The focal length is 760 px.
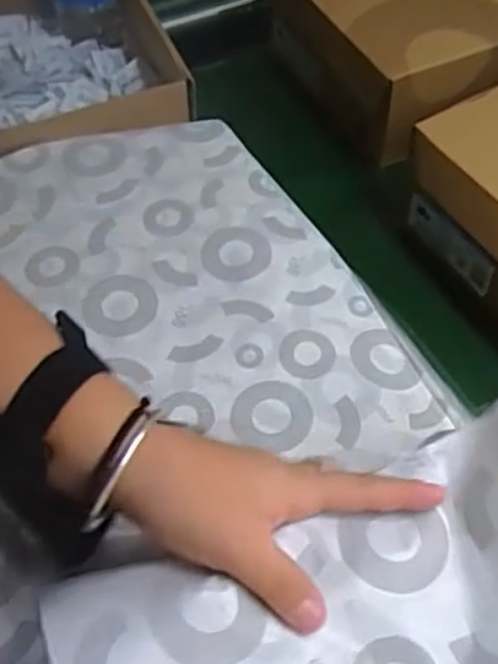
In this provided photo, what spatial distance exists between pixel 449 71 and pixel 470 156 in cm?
11.6

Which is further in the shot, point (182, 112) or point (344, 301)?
point (182, 112)

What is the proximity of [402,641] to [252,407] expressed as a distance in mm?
175

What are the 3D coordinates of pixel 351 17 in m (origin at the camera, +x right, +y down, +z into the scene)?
(0.093, -0.286, 0.667)

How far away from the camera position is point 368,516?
1.118 ft

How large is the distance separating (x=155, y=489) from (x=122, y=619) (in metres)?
0.050

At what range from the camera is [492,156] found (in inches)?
22.75

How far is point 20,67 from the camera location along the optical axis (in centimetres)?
67.2

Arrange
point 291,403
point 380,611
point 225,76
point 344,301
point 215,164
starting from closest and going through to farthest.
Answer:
point 380,611 → point 291,403 → point 344,301 → point 215,164 → point 225,76

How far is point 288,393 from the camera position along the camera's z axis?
462 mm

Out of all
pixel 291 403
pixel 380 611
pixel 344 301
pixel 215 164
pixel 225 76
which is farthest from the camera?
pixel 225 76

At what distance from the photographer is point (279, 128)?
0.733 meters

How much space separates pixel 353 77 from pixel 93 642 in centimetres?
54.0

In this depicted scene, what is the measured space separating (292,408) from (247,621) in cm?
17.0

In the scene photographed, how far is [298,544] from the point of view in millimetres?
331

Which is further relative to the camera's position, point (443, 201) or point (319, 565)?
point (443, 201)

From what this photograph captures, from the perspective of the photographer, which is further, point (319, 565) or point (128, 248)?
point (128, 248)

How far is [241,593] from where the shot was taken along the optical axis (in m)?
0.309

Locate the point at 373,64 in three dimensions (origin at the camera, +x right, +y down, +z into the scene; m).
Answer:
(0.107, -0.231, 0.635)

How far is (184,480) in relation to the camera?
31.9 cm

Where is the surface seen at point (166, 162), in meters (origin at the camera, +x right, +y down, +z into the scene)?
(-0.061, -0.126, 0.556)

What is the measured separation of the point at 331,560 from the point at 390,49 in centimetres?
48.0

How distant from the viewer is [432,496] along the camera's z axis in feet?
1.110
